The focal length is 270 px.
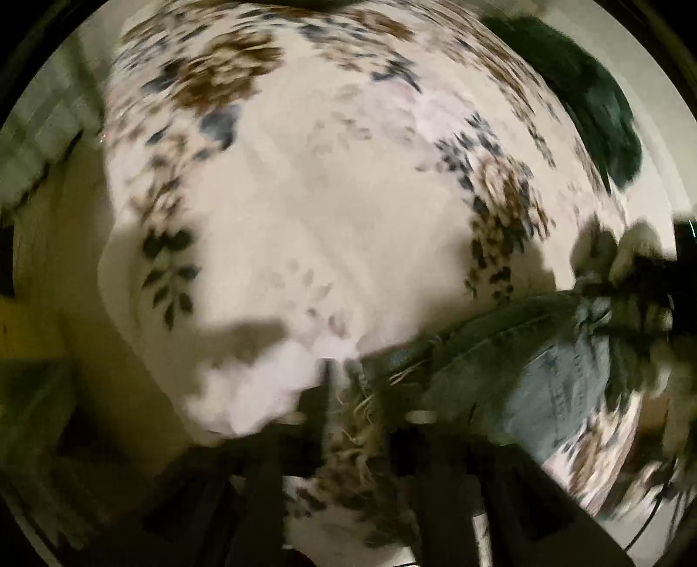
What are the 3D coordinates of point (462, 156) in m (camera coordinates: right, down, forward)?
(0.119, -0.145, 0.236)

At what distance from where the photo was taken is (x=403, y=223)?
0.203 meters

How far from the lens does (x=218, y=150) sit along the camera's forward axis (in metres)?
0.180

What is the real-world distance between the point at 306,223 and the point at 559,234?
0.328 m

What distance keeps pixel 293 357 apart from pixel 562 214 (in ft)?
1.329

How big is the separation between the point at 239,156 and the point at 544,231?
343mm

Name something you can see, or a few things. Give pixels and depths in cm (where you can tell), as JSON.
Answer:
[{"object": "bedspread", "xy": [349, 196], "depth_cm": 19.6}, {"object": "pants", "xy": [523, 371]}, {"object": "dark green garment", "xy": [597, 96]}]

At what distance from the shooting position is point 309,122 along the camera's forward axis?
196mm

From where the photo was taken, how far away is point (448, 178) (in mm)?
222

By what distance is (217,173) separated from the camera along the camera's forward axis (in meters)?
0.178

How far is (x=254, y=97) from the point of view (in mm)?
190

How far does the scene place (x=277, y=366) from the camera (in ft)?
0.565

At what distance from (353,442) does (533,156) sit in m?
0.441

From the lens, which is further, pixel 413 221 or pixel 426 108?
pixel 426 108

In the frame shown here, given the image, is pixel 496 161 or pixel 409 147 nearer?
pixel 409 147

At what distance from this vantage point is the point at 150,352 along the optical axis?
0.152 meters

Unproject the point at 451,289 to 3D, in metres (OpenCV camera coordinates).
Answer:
(0.082, -0.004, 0.206)

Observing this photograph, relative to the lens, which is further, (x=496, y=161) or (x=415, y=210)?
(x=496, y=161)
